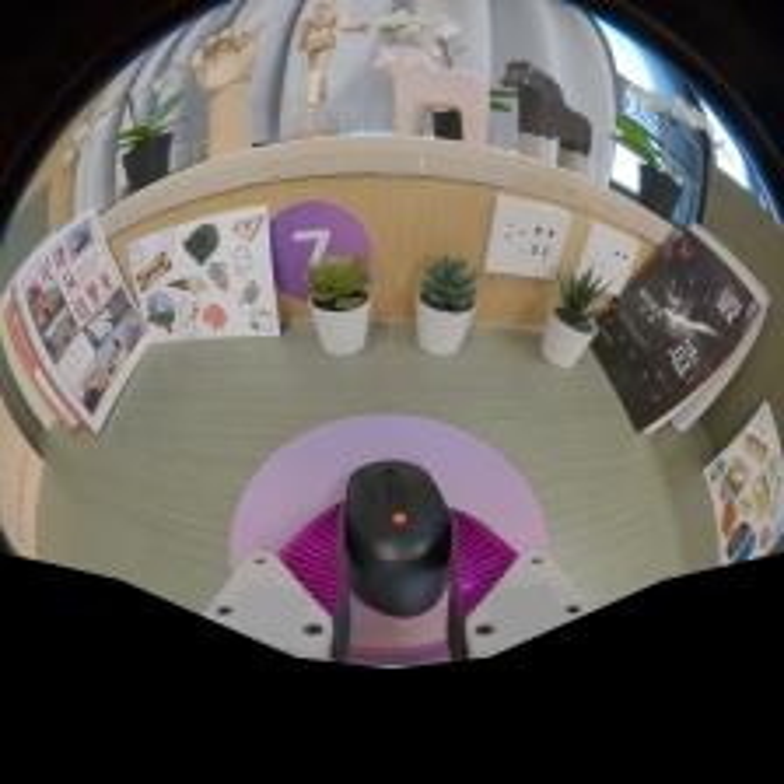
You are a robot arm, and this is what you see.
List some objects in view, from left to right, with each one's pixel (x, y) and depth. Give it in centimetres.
1. sticker sheet: [208, 278], 28.3 cm
2. purple round sign: [302, 236], 27.2 cm
3. round purple mat: [309, 474], 22.0 cm
4. potted succulent: [337, 288], 26.9 cm
5. potted succulent: [446, 299], 27.9 cm
6. potted succulent: [572, 327], 30.0 cm

